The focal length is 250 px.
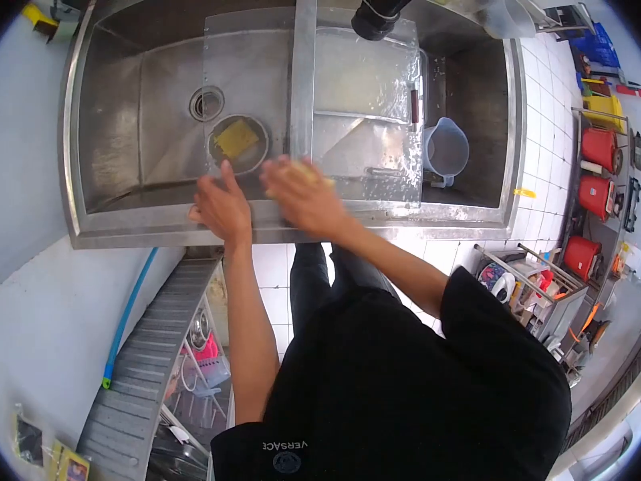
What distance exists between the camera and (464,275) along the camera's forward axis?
1.003 feet

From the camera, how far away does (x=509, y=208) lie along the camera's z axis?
0.527 meters

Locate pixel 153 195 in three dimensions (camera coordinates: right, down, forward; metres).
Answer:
(-0.560, -0.154, 0.680)

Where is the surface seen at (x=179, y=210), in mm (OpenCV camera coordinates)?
(-287, -64, 439)

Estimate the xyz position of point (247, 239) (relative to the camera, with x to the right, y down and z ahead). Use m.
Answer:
(-0.122, -0.002, 0.401)

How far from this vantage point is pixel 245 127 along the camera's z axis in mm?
617

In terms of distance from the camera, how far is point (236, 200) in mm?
394

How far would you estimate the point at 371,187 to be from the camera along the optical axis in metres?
0.460

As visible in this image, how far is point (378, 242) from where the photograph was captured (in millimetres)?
422

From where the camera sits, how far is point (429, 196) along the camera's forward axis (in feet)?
2.405

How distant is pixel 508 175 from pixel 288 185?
56.9 centimetres

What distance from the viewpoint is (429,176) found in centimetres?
73.0

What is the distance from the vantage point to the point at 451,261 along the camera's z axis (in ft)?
5.376

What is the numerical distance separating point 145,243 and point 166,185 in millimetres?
373
